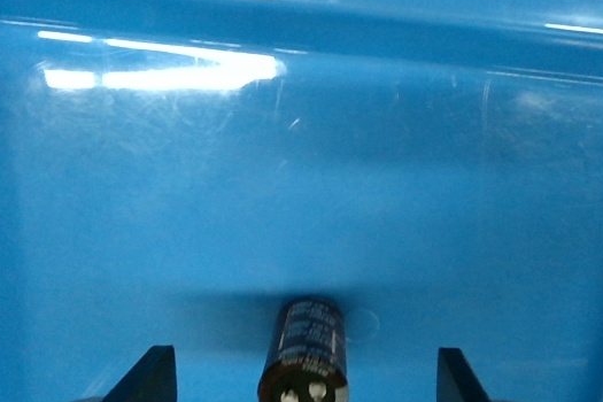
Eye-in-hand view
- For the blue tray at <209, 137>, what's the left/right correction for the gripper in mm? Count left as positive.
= 38
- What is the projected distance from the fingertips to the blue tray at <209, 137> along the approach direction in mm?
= 15
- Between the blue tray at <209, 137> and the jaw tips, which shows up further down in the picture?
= the jaw tips
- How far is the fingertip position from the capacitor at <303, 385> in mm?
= 21
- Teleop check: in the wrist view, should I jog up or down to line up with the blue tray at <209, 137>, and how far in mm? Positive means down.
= -88
